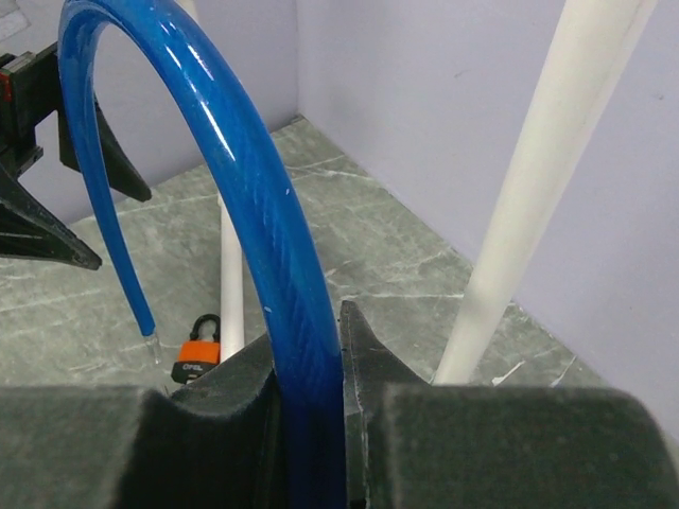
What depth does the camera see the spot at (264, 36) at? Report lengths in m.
0.660

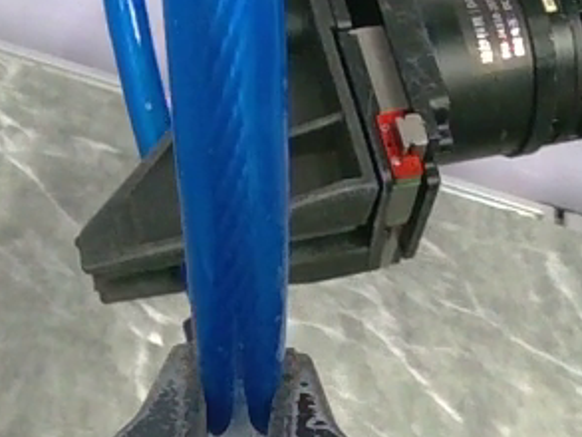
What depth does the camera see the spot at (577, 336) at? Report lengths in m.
0.549

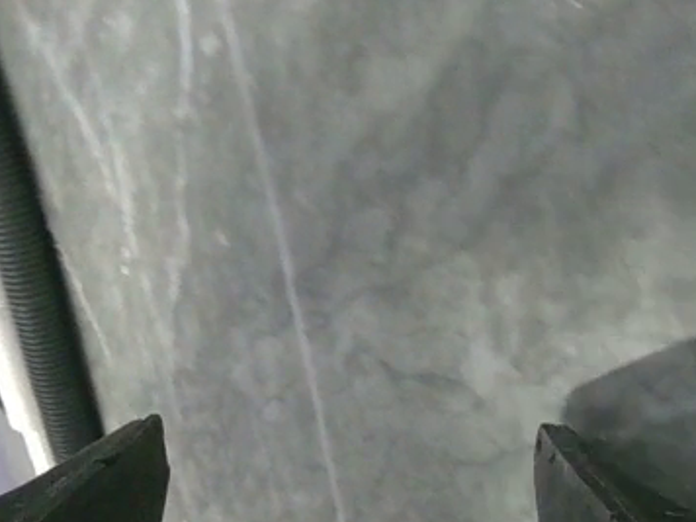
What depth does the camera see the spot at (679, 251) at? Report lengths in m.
0.119

